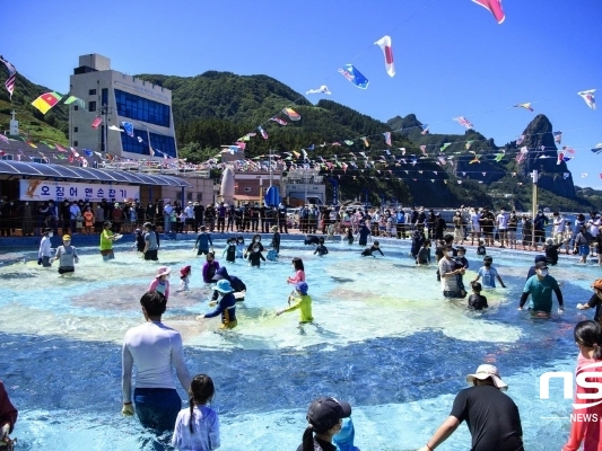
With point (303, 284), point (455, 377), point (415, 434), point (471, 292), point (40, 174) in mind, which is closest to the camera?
point (415, 434)

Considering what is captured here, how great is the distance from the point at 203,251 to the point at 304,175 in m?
49.7

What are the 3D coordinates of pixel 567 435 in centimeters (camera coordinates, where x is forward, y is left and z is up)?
(584, -303, -240)

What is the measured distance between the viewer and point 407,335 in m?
10.2

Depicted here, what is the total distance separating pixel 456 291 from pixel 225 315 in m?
6.42

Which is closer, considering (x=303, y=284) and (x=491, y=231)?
(x=303, y=284)

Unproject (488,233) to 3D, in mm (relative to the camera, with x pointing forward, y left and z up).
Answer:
(27398, -9977, -452)

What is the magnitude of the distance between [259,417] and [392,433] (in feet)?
5.40

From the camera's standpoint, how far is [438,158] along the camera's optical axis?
31532 millimetres

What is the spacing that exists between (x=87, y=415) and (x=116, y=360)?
2054 millimetres

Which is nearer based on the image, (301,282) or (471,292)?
(301,282)

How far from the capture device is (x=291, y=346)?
9.30 meters

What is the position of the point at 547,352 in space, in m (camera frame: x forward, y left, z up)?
(9.00, -4.32, -2.23)

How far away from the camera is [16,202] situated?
26.0 metres

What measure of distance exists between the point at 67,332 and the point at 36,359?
5.50 feet

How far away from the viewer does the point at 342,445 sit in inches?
149

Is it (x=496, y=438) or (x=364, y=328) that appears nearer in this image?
(x=496, y=438)

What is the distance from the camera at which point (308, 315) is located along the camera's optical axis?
10.5 m

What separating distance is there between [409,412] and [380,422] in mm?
518

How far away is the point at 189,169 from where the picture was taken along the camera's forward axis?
41298 mm

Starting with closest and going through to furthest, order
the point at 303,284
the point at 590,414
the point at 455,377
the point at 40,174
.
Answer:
the point at 590,414 < the point at 455,377 < the point at 303,284 < the point at 40,174

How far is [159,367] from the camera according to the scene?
445 centimetres

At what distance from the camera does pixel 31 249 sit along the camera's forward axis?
22.6 meters
